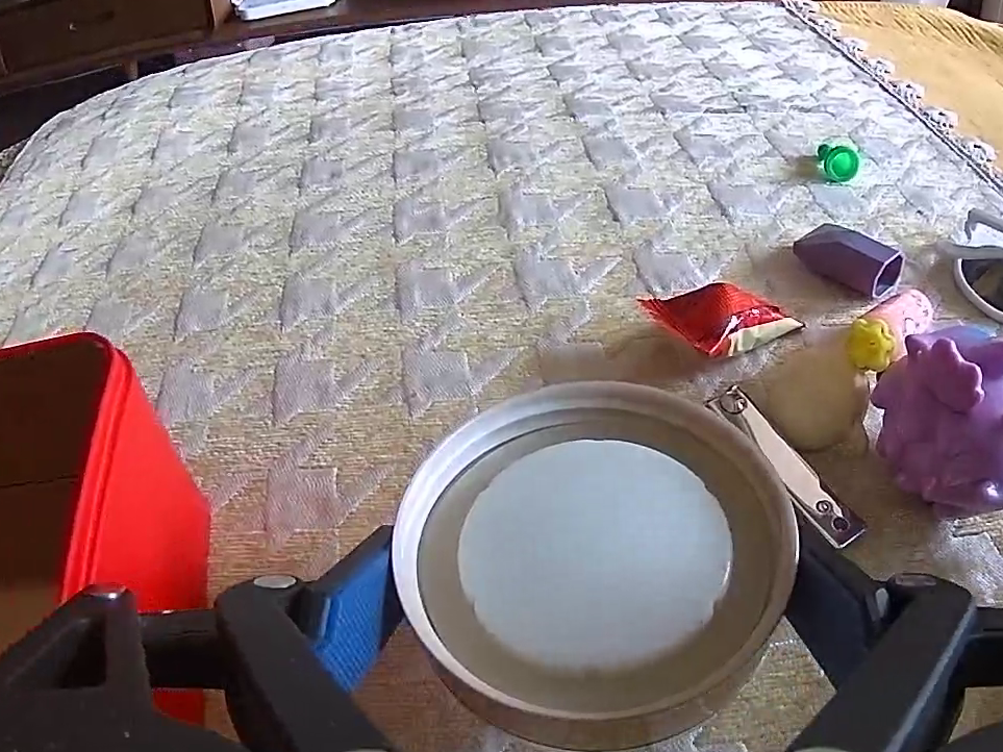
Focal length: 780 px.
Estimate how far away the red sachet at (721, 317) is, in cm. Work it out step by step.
Real size ≈ 2.4 cm
Edges: (713, 281), (731, 356)
Apparent size = √((731 - 713)² + (356 - 281)²) = 77 px
Distance from the camera = focal length · real size / apparent size = 780 · 2.4 / 77 = 24.3 cm
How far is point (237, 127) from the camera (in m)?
0.366
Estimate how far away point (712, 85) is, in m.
0.395
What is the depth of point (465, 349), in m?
0.250
